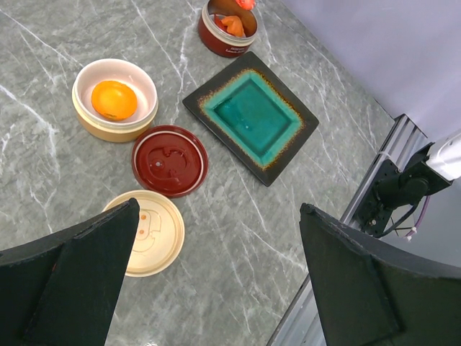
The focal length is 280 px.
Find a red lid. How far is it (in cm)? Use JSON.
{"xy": [169, 160], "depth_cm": 44.8}
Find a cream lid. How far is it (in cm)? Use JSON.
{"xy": [155, 234], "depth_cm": 39.7}
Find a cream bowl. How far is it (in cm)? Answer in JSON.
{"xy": [83, 115], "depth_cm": 37.8}
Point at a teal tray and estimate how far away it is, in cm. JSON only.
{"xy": [251, 115], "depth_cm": 53.5}
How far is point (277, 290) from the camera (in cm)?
44.9
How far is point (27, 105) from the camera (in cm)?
39.6
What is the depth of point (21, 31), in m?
0.43
